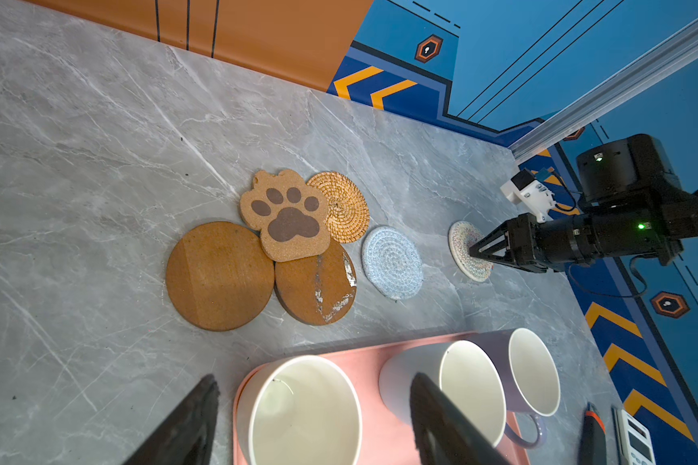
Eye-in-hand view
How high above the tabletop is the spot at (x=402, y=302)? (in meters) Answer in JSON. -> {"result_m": 0.000}
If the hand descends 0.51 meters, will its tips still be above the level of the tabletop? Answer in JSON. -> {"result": false}
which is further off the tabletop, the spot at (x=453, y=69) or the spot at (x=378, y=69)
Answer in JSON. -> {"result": "spot at (x=453, y=69)"}
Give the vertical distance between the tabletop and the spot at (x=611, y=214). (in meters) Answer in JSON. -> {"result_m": 0.187}
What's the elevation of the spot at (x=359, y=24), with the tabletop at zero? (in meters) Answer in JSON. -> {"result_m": 0.100}
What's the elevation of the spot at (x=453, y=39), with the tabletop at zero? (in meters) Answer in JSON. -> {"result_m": 0.136}
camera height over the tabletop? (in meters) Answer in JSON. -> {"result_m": 0.302}
